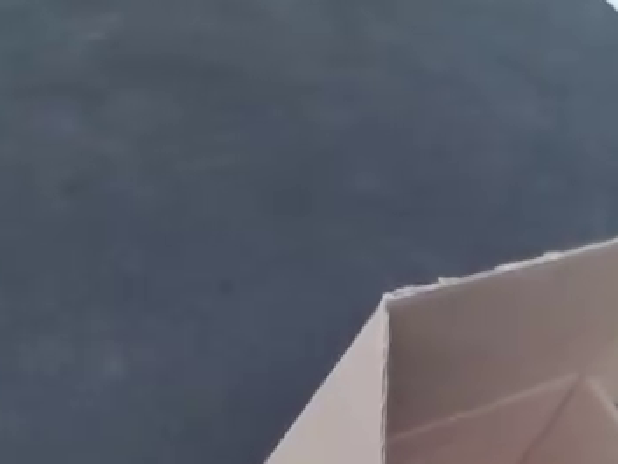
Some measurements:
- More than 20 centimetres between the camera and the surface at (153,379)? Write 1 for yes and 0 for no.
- 1
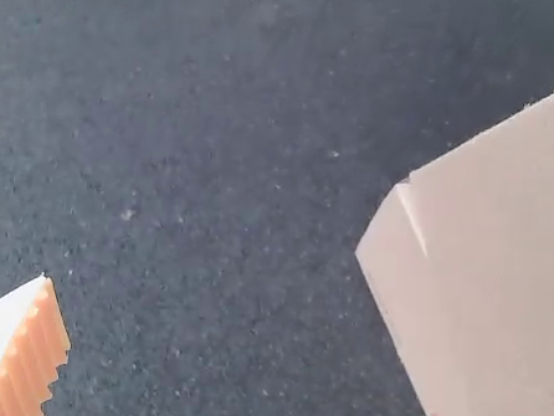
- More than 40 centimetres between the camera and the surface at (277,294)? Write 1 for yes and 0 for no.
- 0
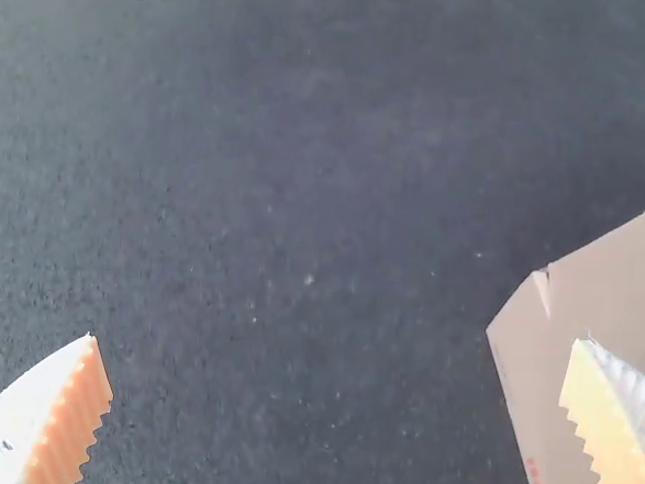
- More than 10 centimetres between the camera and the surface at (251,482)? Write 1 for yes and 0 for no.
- 1
